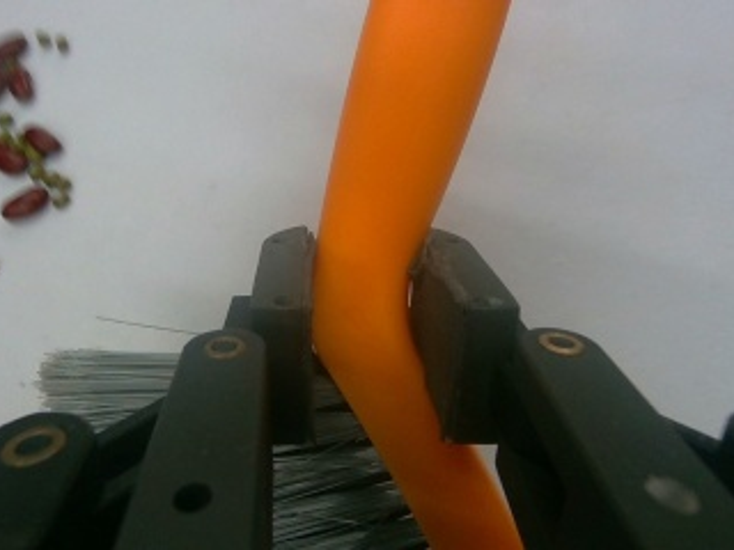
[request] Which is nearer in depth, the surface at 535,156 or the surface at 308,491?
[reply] The surface at 308,491
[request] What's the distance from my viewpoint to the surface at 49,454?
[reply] Roughly 2.1 in
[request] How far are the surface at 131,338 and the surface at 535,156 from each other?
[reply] Roughly 5.4 in
